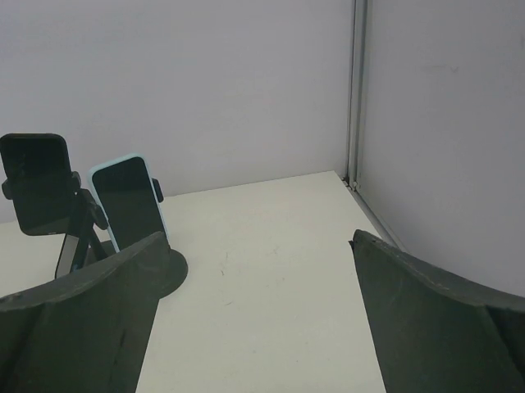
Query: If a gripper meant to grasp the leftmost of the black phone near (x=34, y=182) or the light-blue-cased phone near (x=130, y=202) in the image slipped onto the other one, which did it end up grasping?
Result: the light-blue-cased phone
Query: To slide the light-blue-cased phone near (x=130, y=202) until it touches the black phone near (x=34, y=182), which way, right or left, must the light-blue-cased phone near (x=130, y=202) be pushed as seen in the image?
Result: left
